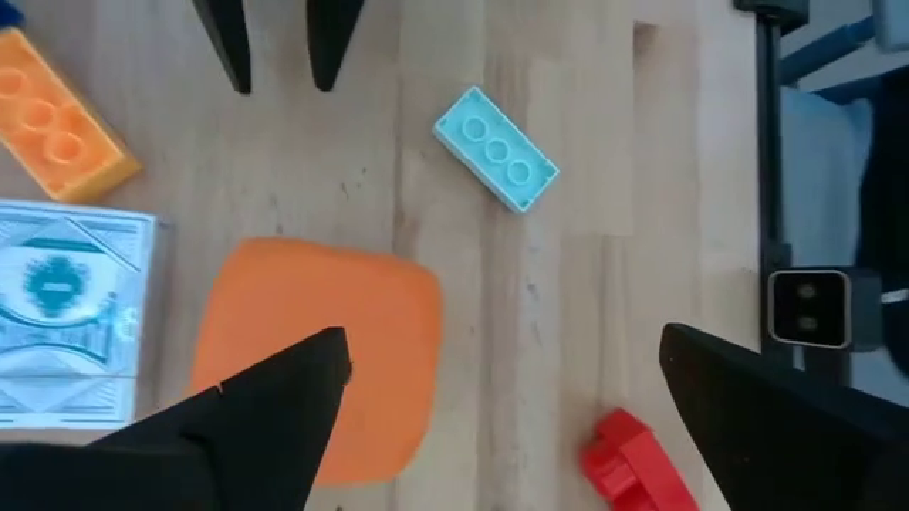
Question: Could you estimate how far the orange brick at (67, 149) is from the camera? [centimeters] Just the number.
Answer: 18.7

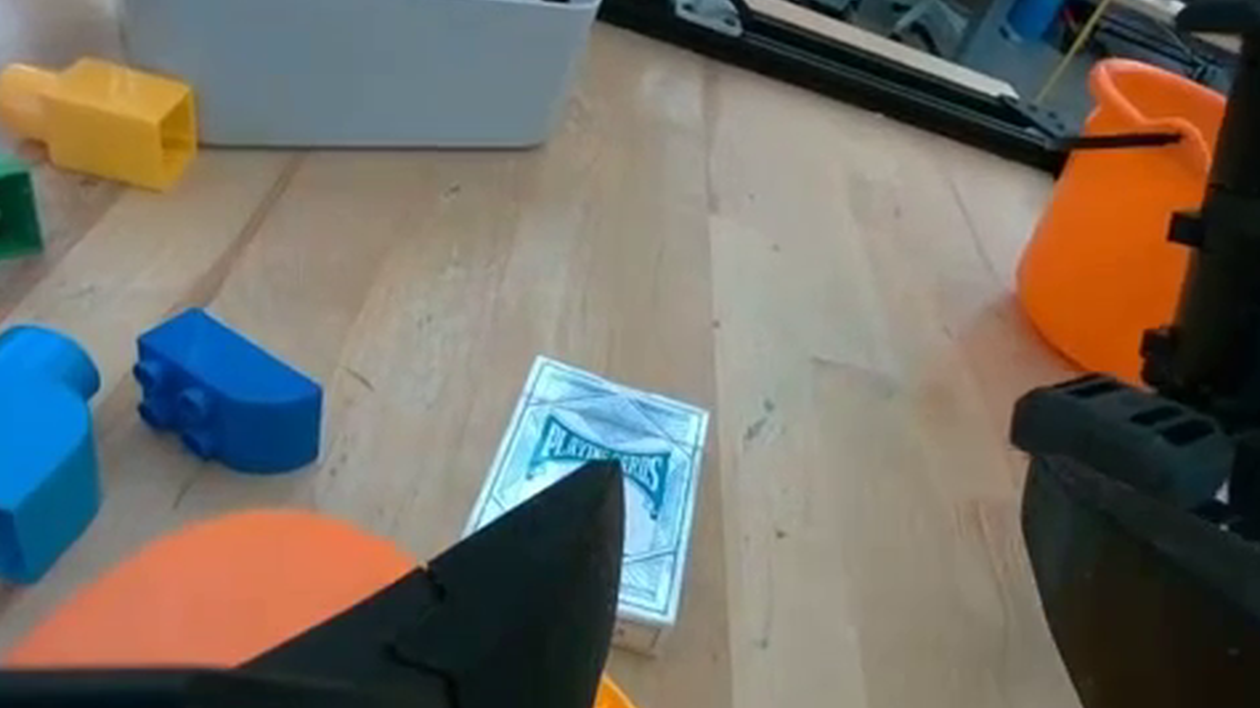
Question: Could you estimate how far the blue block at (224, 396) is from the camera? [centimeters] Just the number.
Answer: 23.3

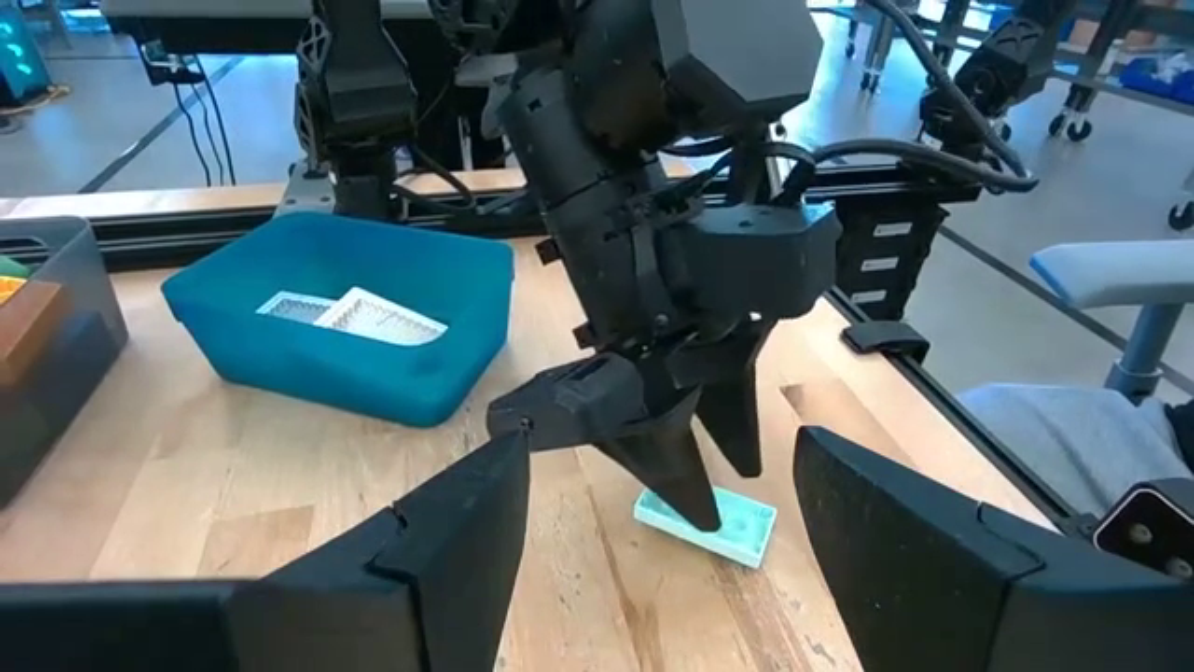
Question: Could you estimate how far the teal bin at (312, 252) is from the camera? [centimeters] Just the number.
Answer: 44.7

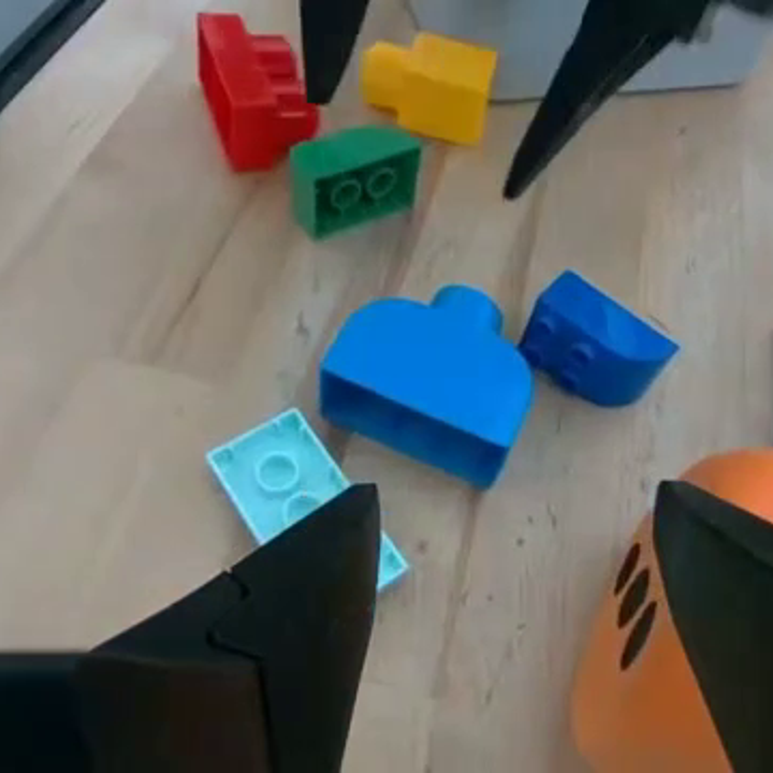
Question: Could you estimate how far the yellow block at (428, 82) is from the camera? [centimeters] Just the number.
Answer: 30.0

